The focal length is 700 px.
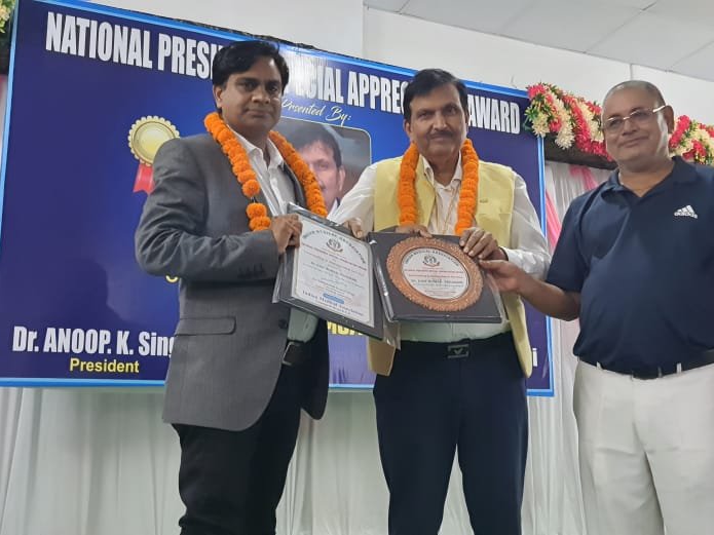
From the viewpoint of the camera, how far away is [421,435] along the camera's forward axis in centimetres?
172

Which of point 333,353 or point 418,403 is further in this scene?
point 333,353

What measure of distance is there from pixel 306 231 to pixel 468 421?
2.05 feet

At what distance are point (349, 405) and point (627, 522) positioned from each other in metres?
2.24

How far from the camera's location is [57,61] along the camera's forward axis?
3.14 metres

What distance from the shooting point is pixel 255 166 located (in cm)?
175

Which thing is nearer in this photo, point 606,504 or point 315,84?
point 606,504

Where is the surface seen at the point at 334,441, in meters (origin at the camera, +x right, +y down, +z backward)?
(-0.12, 0.93, -3.79)

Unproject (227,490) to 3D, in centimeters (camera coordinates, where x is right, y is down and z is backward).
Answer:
(-26, 45, -144)

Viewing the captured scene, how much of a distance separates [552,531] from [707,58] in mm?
3521

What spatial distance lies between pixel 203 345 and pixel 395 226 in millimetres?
660

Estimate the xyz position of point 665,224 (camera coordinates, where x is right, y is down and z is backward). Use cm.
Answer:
(81, -11, -182)

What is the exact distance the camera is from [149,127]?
3288mm

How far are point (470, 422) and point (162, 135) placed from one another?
221 cm

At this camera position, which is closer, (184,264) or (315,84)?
(184,264)

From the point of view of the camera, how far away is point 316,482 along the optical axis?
12.2 feet

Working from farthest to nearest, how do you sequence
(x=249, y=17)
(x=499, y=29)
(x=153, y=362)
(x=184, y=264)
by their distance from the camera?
(x=499, y=29) > (x=249, y=17) > (x=153, y=362) > (x=184, y=264)

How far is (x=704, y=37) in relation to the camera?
15.6 ft

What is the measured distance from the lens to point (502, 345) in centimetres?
181

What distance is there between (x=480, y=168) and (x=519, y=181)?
0.53ft

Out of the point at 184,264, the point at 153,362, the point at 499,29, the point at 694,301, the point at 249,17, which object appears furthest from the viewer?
the point at 499,29

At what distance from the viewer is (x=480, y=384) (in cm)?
174

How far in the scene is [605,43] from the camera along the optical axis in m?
4.83
